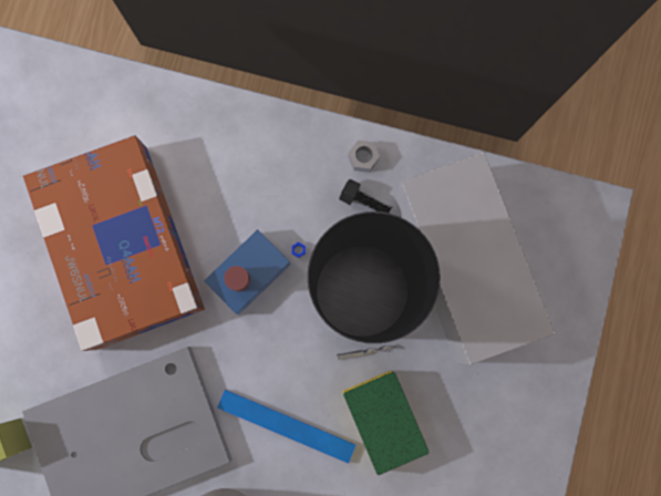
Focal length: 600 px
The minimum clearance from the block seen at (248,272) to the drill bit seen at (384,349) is 11 cm.
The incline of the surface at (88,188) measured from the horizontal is 0 degrees.
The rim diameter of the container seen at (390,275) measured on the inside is 12 cm.
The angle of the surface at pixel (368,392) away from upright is 90 degrees.
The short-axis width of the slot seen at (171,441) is 3 cm.
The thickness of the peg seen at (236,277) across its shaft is 3 cm.
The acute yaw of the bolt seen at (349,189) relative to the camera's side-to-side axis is 27 degrees.
